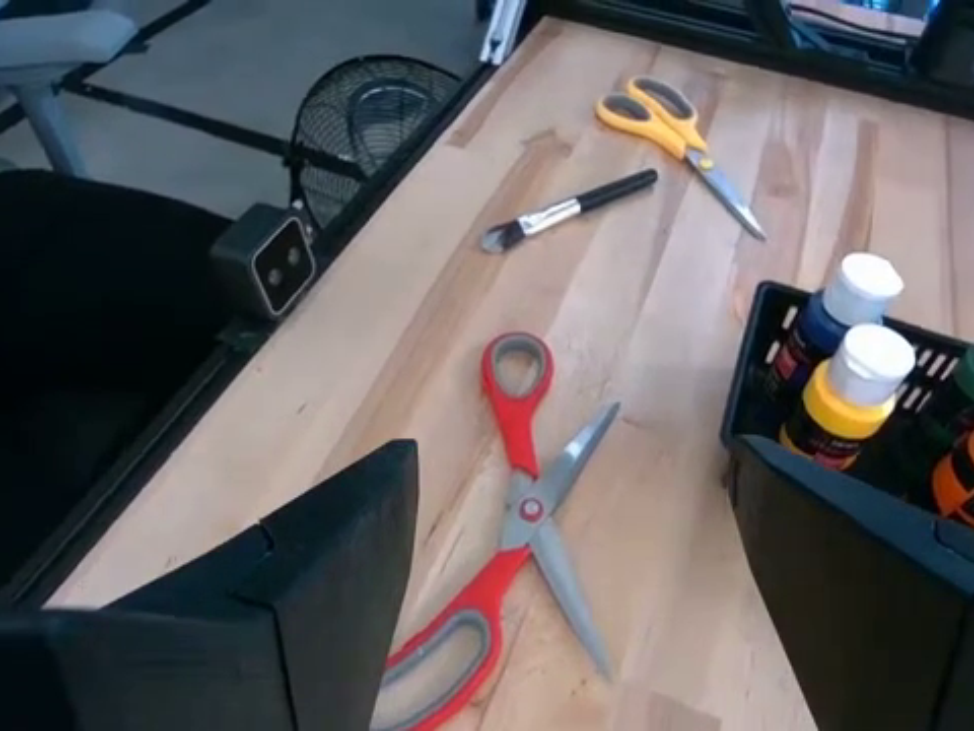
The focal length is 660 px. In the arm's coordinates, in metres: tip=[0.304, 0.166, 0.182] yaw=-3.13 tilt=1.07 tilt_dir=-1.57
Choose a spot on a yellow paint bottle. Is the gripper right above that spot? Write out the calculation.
Yellow paint bottle: at (849, 394)
Spot straight below the gripper: below the image
Offset right in the image ≈ 0.117 m
Offset up in the image ≈ 0.102 m
Image right, in the arm's axes = (cos(yaw), sin(yaw)) = (cos(-3.13), sin(-3.13)) = (-1.000, -0.012)
Image up, in the arm's axes = (-sin(yaw), cos(yaw)) = (0.012, -1.000)
Move = offset right × image right + offset up × image up = 0.117 × (-1.000, -0.012) + 0.102 × (0.012, -1.000) = (-0.116, -0.103) m
New position = tip + move = (0.304, 0.166) + (-0.116, -0.103) = (0.188, 0.063) m
Length of the move = √((-0.116)² + (-0.103)²) = 0.155 m
Lined up (within 0.02 m)? 0.155 ≥ 0.02, so no
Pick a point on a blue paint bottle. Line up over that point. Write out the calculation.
Blue paint bottle: at (863, 287)
Spot straight below the gripper: below the image
Offset right in the image ≈ 0.132 m
Offset up in the image ≈ 0.146 m
Image right, in the arm's axes = (cos(yaw), sin(yaw)) = (cos(-3.13), sin(-3.13)) = (-1.000, -0.012)
Image up, in the arm's axes = (-sin(yaw), cos(yaw)) = (0.012, -1.000)
Move = offset right × image right + offset up × image up = 0.132 × (-1.000, -0.012) + 0.146 × (0.012, -1.000) = (-0.130, -0.148) m
New position = tip + move = (0.304, 0.166) + (-0.130, -0.148) = (0.174, 0.018) m
Length of the move = √((-0.130)² + (-0.148)²) = 0.197 m
Lined up to begin with (within 0.02 m)? 0.197 ≥ 0.02, so no
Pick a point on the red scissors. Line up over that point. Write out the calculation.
Red scissors: at (538, 490)
Spot straight below the gripper: below the image
Offset right in the image ≈ -0.004 m
Offset up in the image ≈ 0.101 m
Image right, in the arm's axes = (cos(yaw), sin(yaw)) = (cos(-3.13), sin(-3.13)) = (-1.000, -0.012)
Image up, in the arm's axes = (-sin(yaw), cos(yaw)) = (0.012, -1.000)
Move = offset right × image right + offset up × image up = -0.004 × (-1.000, -0.012) + 0.101 × (0.012, -1.000) = (0.005, -0.101) m
New position = tip + move = (0.304, 0.166) + (0.005, -0.101) = (0.309, 0.065) m
Length of the move = √(0.005² + (-0.101)²) = 0.101 m
Lined up to begin with (within 0.02 m)? 0.101 ≥ 0.02, so no
